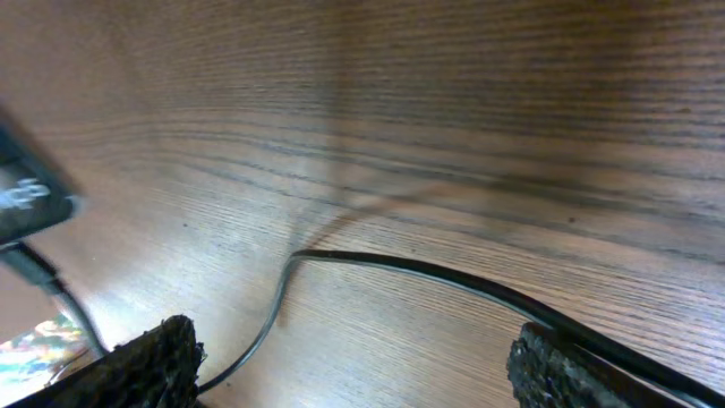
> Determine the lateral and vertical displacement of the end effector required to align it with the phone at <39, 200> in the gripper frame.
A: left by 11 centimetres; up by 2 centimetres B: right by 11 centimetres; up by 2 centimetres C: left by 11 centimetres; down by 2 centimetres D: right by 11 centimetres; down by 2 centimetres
A
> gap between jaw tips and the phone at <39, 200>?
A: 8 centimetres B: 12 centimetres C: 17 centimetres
B
